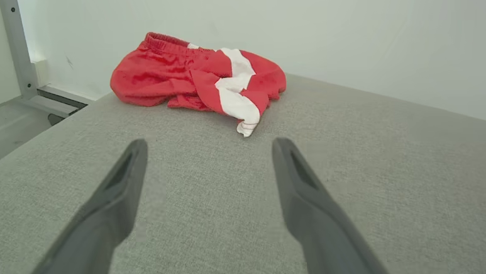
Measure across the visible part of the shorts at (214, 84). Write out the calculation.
Physical size ~ 20.9 cm
Endpoints: (123, 59), (271, 100)
Apparent size = sqrt((271 - 123)**2 + (100 - 59)**2) = 154 px
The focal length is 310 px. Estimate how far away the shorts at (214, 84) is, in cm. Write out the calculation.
Depth = focal length * physical size / apparent size = 310 * 20.9 / 154 = 42.1 cm
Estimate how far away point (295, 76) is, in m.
0.52
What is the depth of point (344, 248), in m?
0.07
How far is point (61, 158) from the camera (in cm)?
30.8
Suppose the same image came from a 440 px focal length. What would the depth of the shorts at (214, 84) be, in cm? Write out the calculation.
Depth = focal length * physical size / apparent size = 440 * 20.9 / 154 = 59.7 cm
